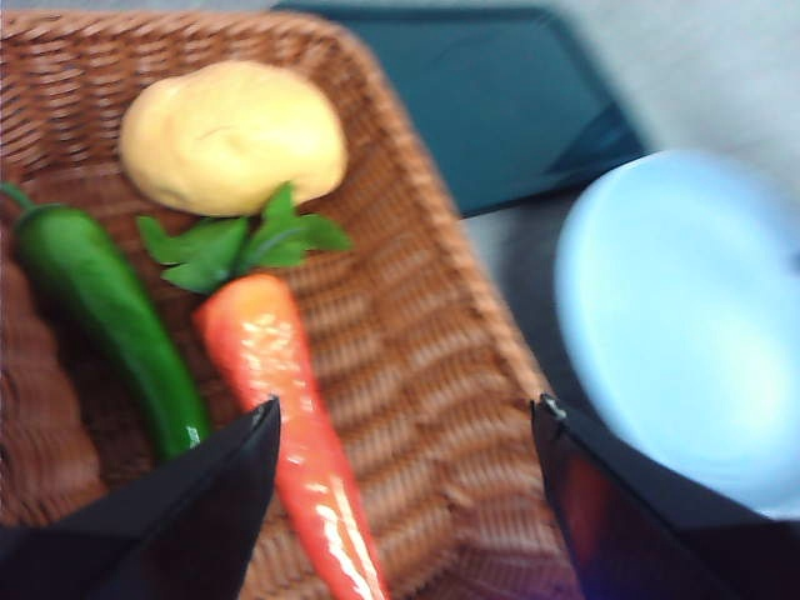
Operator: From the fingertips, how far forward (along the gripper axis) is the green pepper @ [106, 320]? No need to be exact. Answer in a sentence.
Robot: In the gripper's forward direction, the gap from the tips to the green pepper @ [106, 320] measures 8 centimeters.
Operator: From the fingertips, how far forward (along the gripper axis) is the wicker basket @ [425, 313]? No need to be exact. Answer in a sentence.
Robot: In the gripper's forward direction, the gap from the tips to the wicker basket @ [425, 313] measures 13 centimeters.
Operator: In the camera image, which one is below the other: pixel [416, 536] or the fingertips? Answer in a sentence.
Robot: Pixel [416, 536] appears below the fingertips in the camera image.
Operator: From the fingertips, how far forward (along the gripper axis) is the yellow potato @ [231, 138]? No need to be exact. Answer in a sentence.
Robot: In the gripper's forward direction, the gap from the tips to the yellow potato @ [231, 138] measures 12 centimeters.
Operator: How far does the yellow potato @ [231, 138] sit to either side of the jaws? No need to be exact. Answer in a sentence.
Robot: Laterally, the yellow potato @ [231, 138] lies away from the gripper tips by 7 centimeters to the left.
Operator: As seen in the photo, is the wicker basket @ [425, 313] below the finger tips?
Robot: No.
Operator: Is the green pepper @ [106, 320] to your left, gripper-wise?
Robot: yes
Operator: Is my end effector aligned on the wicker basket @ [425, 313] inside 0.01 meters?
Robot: no
